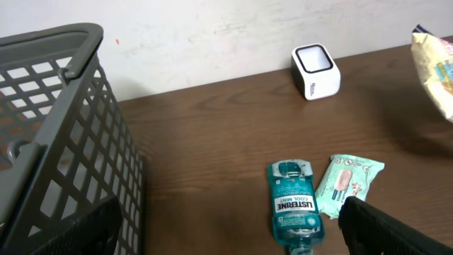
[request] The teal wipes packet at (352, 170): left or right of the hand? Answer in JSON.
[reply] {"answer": "right"}
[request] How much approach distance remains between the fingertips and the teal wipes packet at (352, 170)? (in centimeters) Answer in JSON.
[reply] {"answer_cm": 23.4}
